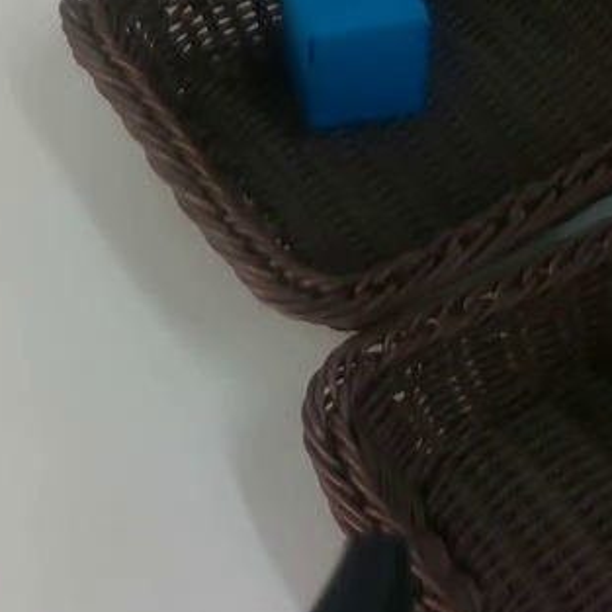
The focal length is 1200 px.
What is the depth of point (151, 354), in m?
0.462
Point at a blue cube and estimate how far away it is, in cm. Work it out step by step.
Position in the image: (354, 10)
Edges: (286, 46), (430, 28)
Apparent size = √((430 − 286)² + (46 − 28)²) = 145 px
Actual size ≈ 5.8 cm
Depth = focal length × actual size ÷ apparent size = 1200 × 5.8 ÷ 145 = 48.0 cm
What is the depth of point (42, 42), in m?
0.540
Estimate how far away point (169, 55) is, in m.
0.499
